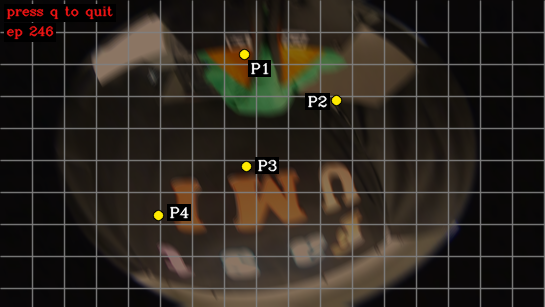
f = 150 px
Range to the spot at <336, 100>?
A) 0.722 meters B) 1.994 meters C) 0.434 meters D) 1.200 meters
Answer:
D
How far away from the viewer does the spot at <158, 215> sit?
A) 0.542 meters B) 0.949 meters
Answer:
A
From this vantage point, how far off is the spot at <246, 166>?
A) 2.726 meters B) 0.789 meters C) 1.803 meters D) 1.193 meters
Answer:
B
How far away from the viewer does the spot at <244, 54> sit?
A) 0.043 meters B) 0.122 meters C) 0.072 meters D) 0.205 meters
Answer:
C
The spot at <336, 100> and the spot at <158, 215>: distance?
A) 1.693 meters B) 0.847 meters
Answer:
A
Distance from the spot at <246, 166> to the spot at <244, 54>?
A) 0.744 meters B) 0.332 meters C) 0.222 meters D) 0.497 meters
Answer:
A
